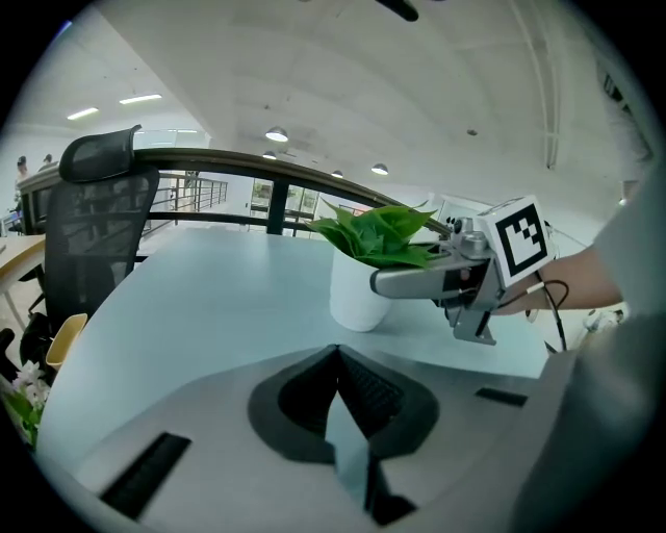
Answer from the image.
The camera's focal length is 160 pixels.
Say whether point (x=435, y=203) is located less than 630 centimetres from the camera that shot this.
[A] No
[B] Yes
B
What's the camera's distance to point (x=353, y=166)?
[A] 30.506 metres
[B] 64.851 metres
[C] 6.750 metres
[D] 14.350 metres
C
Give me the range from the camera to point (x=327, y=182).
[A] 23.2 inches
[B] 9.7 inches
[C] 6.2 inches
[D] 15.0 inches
A
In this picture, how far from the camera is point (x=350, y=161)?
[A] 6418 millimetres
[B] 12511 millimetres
A
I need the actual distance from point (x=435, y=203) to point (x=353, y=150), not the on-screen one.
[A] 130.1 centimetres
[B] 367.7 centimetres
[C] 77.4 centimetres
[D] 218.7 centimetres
B
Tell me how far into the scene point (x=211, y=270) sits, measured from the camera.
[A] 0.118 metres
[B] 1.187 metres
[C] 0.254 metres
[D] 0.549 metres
C
